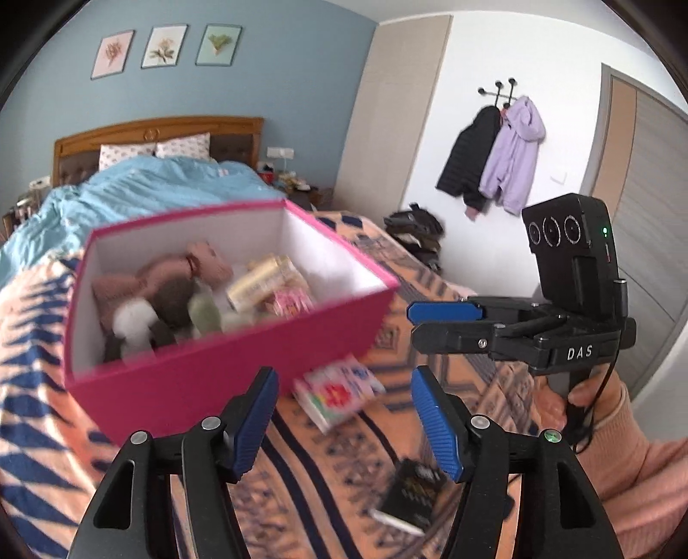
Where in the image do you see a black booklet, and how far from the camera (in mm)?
[413,490], 173 mm

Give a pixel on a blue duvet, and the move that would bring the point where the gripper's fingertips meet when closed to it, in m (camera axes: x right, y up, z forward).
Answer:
(151,189), offset (-0.939, 0.581, 0.801)

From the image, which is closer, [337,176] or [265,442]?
[265,442]

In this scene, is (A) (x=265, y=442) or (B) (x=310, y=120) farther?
(B) (x=310, y=120)

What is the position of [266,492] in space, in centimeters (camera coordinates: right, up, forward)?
(-6.3, -14.9, 16.4)

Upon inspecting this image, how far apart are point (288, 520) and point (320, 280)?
28.7cm

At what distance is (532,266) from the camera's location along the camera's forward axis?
121.8 centimetres

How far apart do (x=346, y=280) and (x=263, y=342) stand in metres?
0.163

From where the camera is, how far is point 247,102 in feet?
5.037

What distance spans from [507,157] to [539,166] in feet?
0.662

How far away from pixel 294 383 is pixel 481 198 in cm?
152.9

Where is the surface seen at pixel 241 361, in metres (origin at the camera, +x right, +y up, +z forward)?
(-0.072, -0.040, 0.170)

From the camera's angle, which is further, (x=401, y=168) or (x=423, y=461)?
(x=401, y=168)

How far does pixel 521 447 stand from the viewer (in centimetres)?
6.2

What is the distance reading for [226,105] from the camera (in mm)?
1461

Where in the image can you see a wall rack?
(498, 85)

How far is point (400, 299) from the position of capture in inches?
17.02

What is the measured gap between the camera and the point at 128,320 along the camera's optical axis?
176 mm

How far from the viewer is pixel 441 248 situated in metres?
1.708

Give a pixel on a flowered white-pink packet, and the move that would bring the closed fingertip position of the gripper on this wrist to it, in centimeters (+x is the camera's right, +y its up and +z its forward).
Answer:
(338, 391), offset (-0.7, -4.6, 10.2)

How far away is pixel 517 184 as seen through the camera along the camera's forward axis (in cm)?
110.1

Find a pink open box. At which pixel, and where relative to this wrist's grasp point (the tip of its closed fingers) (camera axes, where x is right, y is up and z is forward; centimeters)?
[207, 370], offset (-9.1, -0.9, 2.2)
